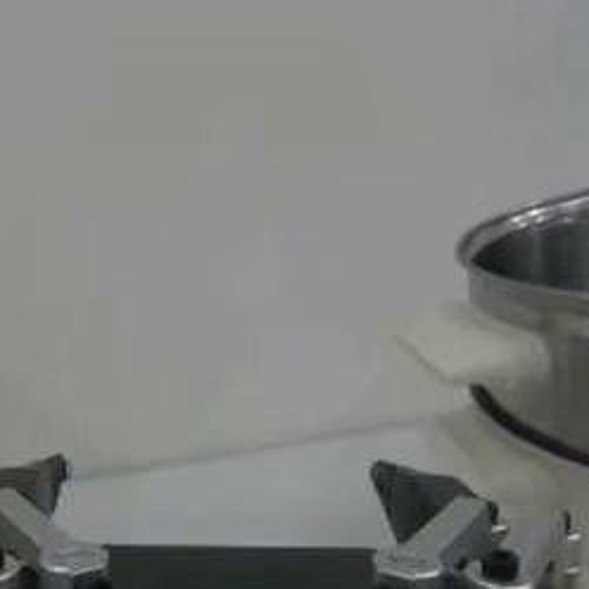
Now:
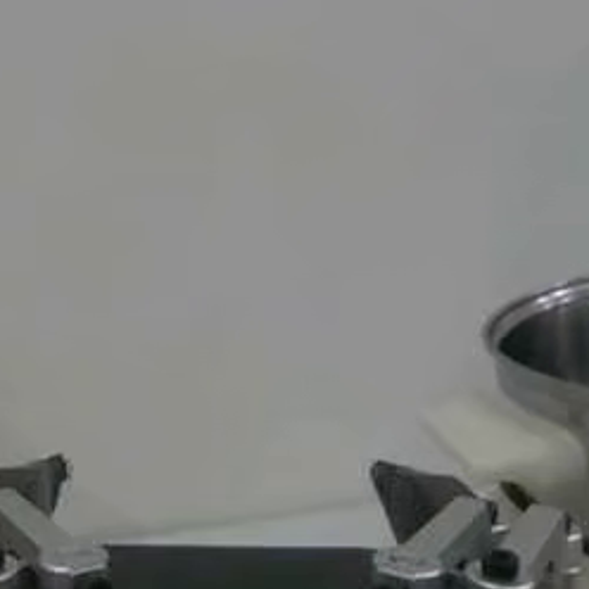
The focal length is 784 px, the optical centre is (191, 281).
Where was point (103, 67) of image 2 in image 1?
[81, 3]
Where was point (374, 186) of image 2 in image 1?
[356, 117]
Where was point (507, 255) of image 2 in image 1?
[490, 184]
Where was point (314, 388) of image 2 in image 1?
[301, 321]
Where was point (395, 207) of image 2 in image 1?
[378, 138]
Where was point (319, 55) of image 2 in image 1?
out of view
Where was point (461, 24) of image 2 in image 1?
out of view
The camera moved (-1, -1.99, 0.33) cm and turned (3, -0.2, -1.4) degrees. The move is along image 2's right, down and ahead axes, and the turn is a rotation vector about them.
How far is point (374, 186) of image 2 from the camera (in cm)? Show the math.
Same point in image 1: (356, 117)
Lens distortion: small
With the camera's turn undone = (356, 117) rotated by (-3, 0.2, 1.4) degrees = (361, 163)
Shift in y = 163 − 186 = -23 px
Pixels from centre = 163 − 281 = -118 px
Depth = (focal length × move down − pixels from centre × move ahead) / shift = (784 × (-1.99) − (-118) × 0.33) / (-23) = (-1560.16 − (-38.94)) / (-23) = -1521.22 / (-23) = 66.1 cm
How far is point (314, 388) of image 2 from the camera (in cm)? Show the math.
Same point in image 1: (301, 321)
Lens distortion: small
With the camera's turn undone = (301, 321) rotated by (-3, 0.2, 1.4) degrees = (303, 365)
Shift in y = 365 − 388 = -23 px
Pixels from centre = 365 − 281 = 84 px
Depth = (focal length × move down − pixels from centre × move ahead) / shift = (784 × (-1.99) − 84 × 0.33) / (-23) = (-1560.16 − 27.72) / (-23) = -1587.88 / (-23) = 69.0 cm
